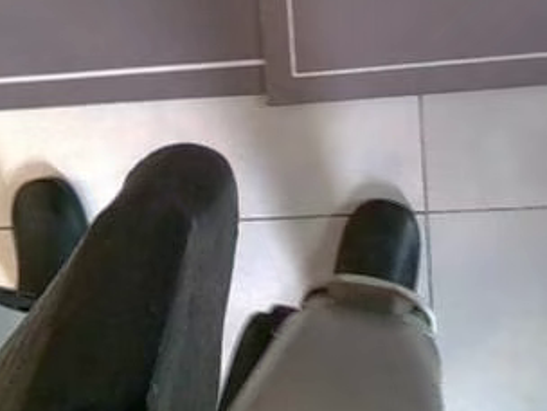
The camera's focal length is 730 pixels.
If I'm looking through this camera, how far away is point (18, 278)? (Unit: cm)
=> Point (18, 278) sits about 65.9 centimeters away.
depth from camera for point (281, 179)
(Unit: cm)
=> 62.8 centimeters or so.
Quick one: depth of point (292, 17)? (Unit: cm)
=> It's about 59.5 centimeters away.
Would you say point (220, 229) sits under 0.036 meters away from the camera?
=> No
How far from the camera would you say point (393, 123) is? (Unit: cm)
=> Its depth is about 60.3 centimeters.
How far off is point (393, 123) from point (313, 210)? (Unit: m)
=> Around 0.102 meters.
